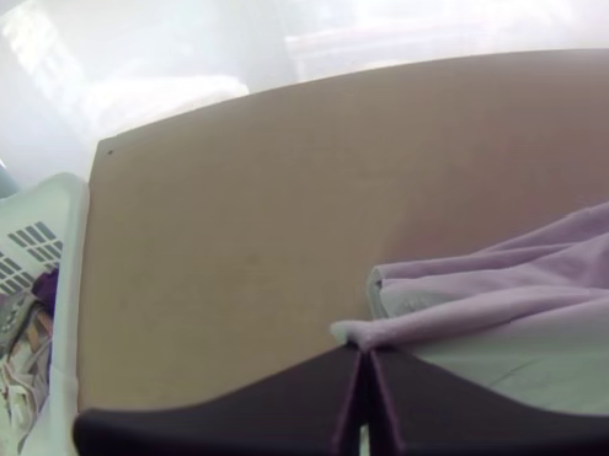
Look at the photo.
How much more distant than the point at (254, 286) is the point at (186, 135)? Reply in plain English. The gap is 4.2 inches.
How far are the point at (588, 133) and the point at (206, 349) from each other? Reply in plain English. Roughly 15.1 inches.
Let me know the depth of the point at (206, 349). Reply in plain English. Its depth is about 11.8 inches.
How far is the point at (502, 129) from me, looking through this camera? Reply in plain English. It's about 13.6 inches away.
How far is it from the point at (452, 169) over to the point at (502, 129)? Reply in plain English. Roughly 2.7 inches in a straight line.
